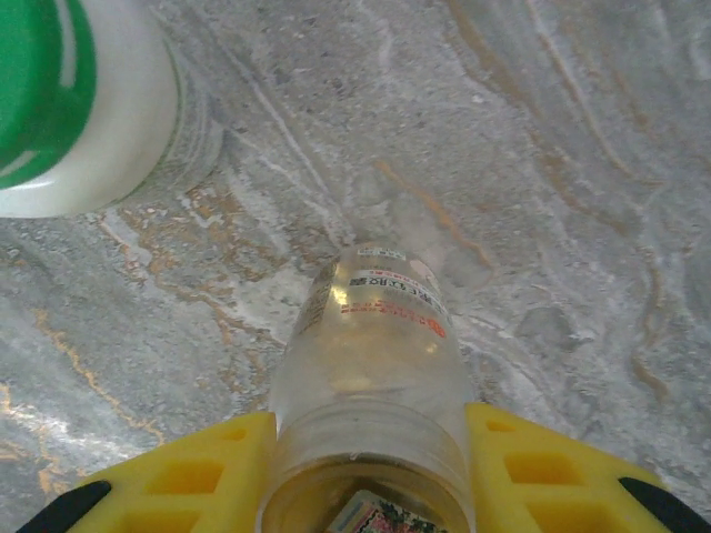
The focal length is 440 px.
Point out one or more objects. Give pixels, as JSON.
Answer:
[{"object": "small clear plastic bottle", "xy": [372, 366]}]

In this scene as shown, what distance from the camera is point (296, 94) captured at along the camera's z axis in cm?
15.6

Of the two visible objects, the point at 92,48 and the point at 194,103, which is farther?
the point at 194,103

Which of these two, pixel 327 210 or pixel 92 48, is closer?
pixel 92 48

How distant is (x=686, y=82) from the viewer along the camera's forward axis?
0.177m

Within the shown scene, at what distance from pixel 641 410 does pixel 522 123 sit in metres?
0.148

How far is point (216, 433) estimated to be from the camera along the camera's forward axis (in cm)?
8.0

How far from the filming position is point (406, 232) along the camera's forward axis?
171 millimetres

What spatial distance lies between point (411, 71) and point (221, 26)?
6.9 cm

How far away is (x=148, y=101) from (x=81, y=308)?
113 millimetres

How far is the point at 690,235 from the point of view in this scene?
19.1 centimetres

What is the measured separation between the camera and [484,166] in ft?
0.562

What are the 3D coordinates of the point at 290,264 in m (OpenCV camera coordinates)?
(-0.026, -0.001, 0.168)

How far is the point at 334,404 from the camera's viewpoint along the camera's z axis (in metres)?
0.076

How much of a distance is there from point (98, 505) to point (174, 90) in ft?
0.250

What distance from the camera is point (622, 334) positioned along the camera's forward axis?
0.642ft

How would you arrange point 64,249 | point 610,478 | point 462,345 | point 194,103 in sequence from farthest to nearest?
point 462,345 > point 64,249 > point 194,103 > point 610,478

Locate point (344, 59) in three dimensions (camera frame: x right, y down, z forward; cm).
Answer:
(-0.4, -7.5, 15.6)
